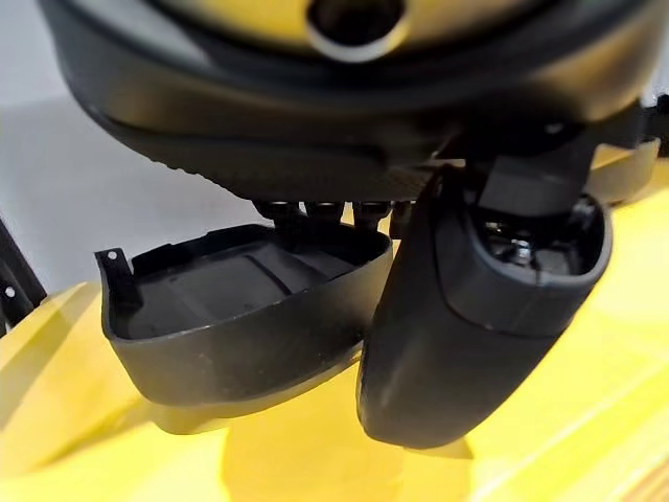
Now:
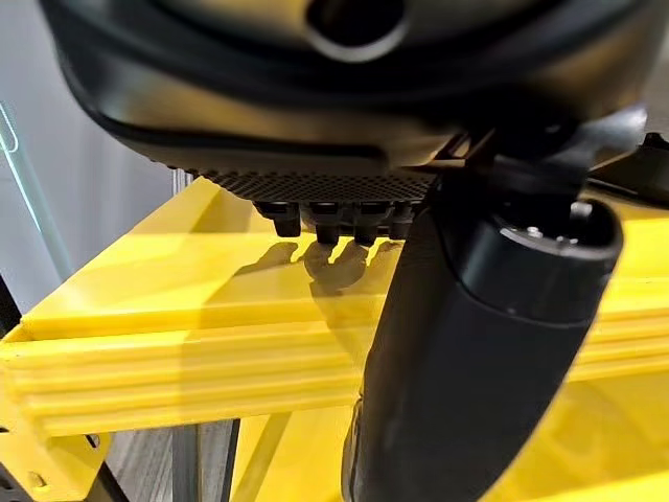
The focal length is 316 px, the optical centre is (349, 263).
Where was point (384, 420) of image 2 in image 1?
on the gripper
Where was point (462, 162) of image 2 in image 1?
on the gripper
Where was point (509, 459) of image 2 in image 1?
on the gripper
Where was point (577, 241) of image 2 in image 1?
on the gripper
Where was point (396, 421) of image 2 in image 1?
on the gripper
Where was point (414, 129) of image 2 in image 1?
on the gripper
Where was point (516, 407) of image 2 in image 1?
on the gripper
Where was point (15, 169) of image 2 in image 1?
out of view
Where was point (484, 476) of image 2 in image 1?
on the gripper
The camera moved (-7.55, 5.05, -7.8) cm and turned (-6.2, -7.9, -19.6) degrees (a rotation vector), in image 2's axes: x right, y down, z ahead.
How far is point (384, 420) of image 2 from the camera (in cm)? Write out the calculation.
Same point in image 1: it moves with the camera, so can't triangulate
Depth ≈ 7.5 cm
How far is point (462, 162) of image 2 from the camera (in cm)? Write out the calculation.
Same point in image 1: it moves with the camera, so can't triangulate
Depth ≈ 6.1 cm
